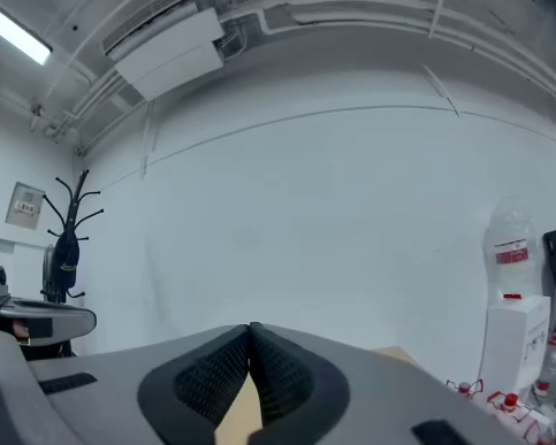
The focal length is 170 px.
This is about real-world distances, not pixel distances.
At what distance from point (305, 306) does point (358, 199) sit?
0.657 meters

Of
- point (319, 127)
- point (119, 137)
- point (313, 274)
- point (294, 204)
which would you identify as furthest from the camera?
point (119, 137)

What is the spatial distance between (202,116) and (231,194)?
102.3 cm

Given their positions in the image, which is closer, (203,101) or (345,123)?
(345,123)

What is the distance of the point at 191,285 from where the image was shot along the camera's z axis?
0.991m

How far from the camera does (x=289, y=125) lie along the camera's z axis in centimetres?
122.6

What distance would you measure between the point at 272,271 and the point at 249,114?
50.17 inches

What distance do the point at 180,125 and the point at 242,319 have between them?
1872 mm

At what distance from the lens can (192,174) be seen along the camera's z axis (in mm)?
1252

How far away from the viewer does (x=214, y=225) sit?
1.084 m

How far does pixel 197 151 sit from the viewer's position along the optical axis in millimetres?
1321

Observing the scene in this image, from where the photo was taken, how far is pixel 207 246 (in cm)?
105.0

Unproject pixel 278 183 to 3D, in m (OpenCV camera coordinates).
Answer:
(0.003, -0.246, 1.096)

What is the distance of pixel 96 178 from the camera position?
1.643m

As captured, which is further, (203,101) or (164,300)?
(203,101)

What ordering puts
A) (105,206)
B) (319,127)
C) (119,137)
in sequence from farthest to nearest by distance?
(119,137)
(105,206)
(319,127)

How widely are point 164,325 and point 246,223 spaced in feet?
3.100

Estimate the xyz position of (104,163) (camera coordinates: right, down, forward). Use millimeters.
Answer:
(-2392, -898, 1684)

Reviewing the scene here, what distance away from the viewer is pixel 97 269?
1.201 metres

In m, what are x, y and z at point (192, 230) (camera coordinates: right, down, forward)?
(-0.582, 0.051, 1.104)

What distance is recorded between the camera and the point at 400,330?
2.430ft

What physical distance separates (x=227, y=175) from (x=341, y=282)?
3.253ft

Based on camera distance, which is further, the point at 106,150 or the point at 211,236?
the point at 106,150
